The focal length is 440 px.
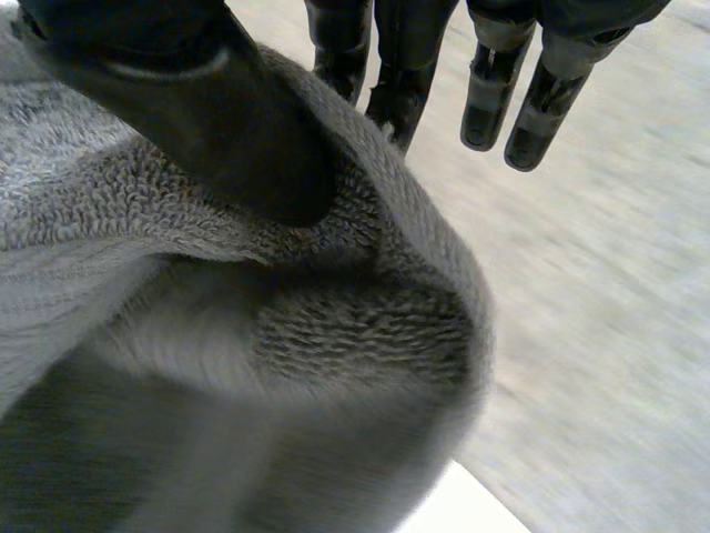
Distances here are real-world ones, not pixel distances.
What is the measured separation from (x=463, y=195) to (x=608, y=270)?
190mm

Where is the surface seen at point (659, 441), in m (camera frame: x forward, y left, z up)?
(0.481, -0.343, -0.198)

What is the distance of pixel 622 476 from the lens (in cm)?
49.1

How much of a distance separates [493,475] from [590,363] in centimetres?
18.1

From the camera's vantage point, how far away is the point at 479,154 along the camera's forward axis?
0.55m

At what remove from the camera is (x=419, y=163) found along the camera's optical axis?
1.896 ft

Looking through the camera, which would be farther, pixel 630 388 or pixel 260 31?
pixel 260 31

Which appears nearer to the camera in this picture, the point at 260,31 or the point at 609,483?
the point at 609,483

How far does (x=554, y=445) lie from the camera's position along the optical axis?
0.52 m

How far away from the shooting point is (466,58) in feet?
1.85

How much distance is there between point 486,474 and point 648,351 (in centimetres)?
23.8

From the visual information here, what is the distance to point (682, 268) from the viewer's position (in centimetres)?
47.9

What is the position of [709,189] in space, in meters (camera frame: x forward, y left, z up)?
(0.474, -0.393, 0.081)

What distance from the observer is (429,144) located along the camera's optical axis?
575 mm

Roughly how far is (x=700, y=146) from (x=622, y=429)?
0.33m

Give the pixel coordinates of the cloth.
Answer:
(334, 368)

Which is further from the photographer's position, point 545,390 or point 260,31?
point 260,31

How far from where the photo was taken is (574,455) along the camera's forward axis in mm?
508
